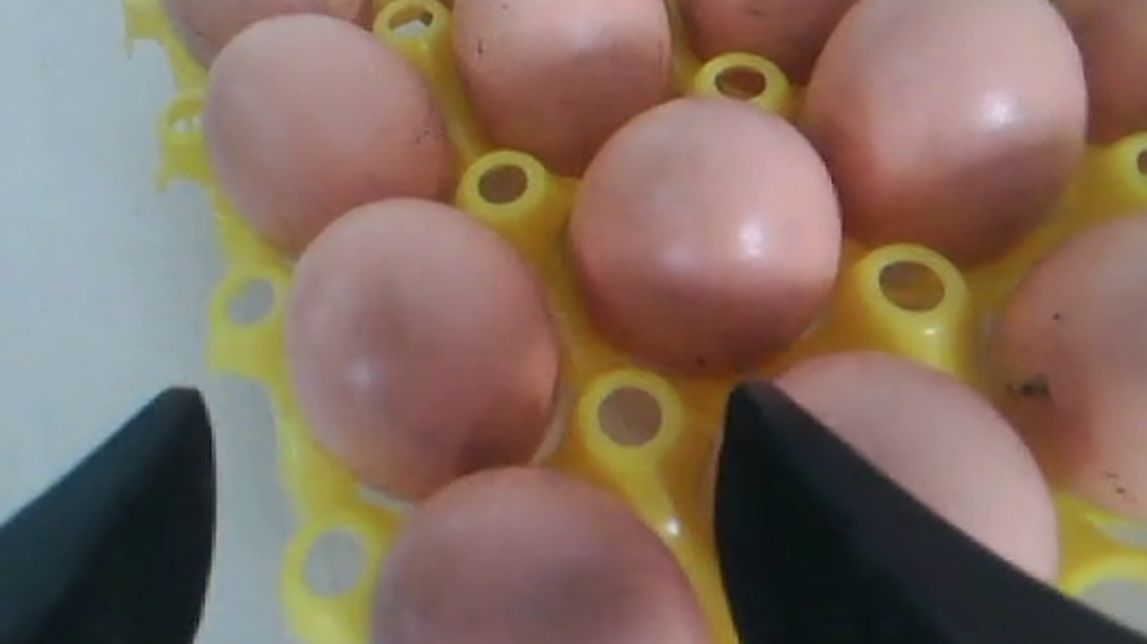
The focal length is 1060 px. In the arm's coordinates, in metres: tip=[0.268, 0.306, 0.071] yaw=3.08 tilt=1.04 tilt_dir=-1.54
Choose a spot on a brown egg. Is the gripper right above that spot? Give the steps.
Brown egg: at (534, 612)
Going straight down, the gripper lands at: (478, 496)
Offset right in the picture ~ 0.007 m
Offset up in the picture ~ -0.015 m
Picture right, in the arm's axes = (cos(yaw), sin(yaw)) = (cos(3.08), sin(3.08)) = (-0.998, 0.062)
Picture up, in the arm's axes = (-sin(yaw), cos(yaw)) = (-0.062, -0.998)
Move = offset right * picture right + offset up * picture up = 0.007 * (-0.998, 0.062) + (-0.015) * (-0.062, -0.998) = (-0.006, 0.015) m
Goal = tip + move = (0.268, 0.306) + (-0.006, 0.015) = (0.262, 0.321) m
Length of the move = sqrt((-0.006)**2 + 0.015**2) = 0.016 m
Lined up (within 0.02 m)? 0.016 < 0.02, so yes
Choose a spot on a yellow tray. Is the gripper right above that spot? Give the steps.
Yellow tray: at (640, 433)
Going straight down, the gripper lands at: (478, 496)
Offset right in the picture ~ 0.022 m
Offset up in the picture ~ 0.020 m
Picture right, in the arm's axes = (cos(yaw), sin(yaw)) = (cos(3.08), sin(3.08)) = (-0.998, 0.062)
Picture up, in the arm's axes = (-sin(yaw), cos(yaw)) = (-0.062, -0.998)
Move = offset right * picture right + offset up * picture up = 0.022 * (-0.998, 0.062) + 0.020 * (-0.062, -0.998) = (-0.023, -0.019) m
Goal = tip + move = (0.268, 0.306) + (-0.023, -0.019) = (0.245, 0.287) m
Length of the move = sqrt((-0.023)**2 + (-0.019)**2) = 0.030 m
Lined up (within 0.02 m)? 0.030 >= 0.02, so no
